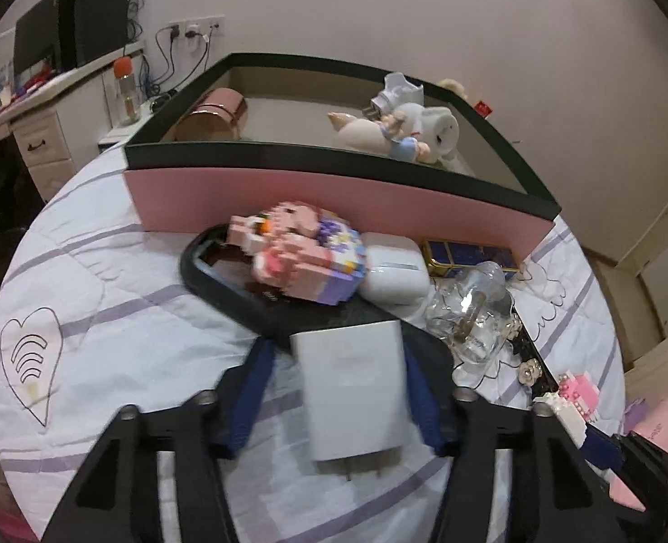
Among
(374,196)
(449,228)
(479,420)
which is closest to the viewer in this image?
(479,420)

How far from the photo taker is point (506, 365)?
0.135 metres

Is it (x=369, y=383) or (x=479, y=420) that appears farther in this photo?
(x=369, y=383)

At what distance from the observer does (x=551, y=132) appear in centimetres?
94.0

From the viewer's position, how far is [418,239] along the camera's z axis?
0.167 m

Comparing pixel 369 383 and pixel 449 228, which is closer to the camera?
pixel 369 383

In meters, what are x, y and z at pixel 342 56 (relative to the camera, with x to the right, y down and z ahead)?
(0.033, -0.795, 0.810)

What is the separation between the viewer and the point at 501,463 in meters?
0.099

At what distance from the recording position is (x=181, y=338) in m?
0.112

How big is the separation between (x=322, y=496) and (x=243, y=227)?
0.118 m

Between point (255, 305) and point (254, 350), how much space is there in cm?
2.4

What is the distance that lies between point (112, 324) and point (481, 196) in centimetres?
21.1

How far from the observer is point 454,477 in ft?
0.155

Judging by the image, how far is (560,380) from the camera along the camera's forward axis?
0.432ft

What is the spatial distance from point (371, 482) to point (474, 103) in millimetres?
1283

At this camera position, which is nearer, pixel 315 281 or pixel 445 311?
pixel 315 281

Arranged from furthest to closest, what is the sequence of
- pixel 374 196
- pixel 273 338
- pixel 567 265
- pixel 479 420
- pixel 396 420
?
pixel 567 265, pixel 374 196, pixel 273 338, pixel 396 420, pixel 479 420

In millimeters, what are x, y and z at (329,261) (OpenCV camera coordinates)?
(-2, -4, 109)

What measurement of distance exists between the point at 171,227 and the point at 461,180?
167mm

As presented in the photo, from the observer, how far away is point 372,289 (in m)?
0.137

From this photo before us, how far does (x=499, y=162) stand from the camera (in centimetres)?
21.4

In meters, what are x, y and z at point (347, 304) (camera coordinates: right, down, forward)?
(0.006, 0.015, 0.130)

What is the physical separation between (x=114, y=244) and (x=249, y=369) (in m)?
0.121
